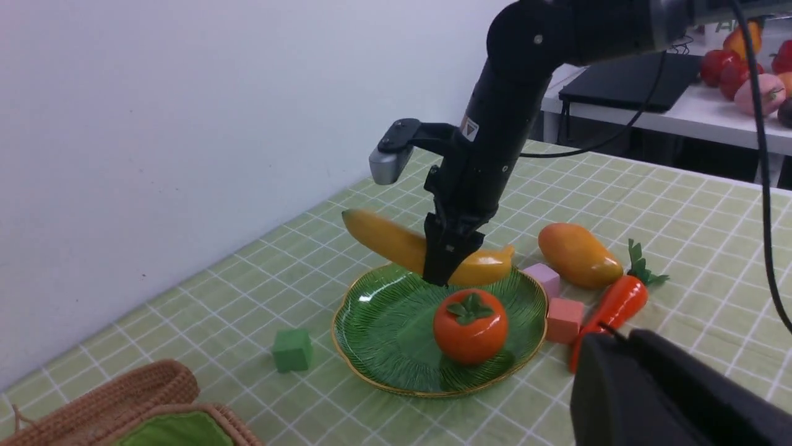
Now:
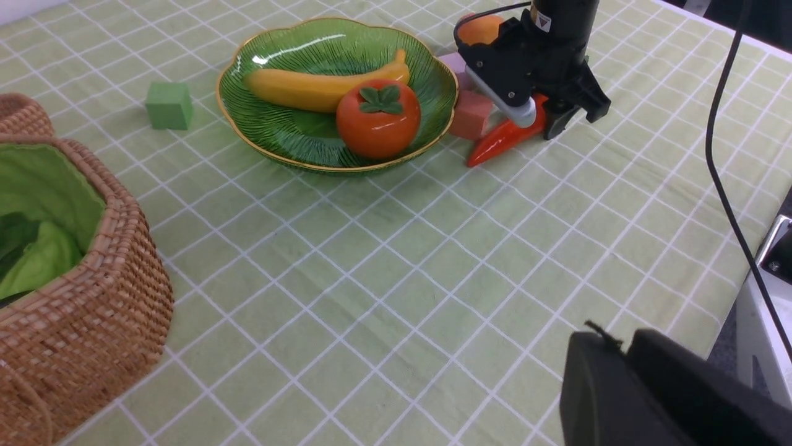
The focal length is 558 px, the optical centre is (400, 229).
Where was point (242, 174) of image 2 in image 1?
[357, 407]
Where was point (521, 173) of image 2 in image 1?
hidden
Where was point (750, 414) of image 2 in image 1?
on the gripper
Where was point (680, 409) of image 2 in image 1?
on the gripper
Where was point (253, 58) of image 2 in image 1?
[361, 297]
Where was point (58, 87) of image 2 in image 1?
[199, 345]
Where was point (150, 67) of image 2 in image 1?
[274, 315]
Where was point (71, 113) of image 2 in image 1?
[210, 367]
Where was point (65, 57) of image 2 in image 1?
[205, 317]
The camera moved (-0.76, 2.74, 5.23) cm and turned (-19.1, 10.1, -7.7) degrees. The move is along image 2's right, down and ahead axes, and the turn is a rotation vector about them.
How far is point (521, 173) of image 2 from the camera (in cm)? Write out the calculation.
In image 1: hidden, so can't triangulate
Estimated depth ~ 61.3 cm
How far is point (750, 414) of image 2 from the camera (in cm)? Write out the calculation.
In image 1: it moves with the camera, so can't triangulate
Estimated depth ~ 8.6 cm
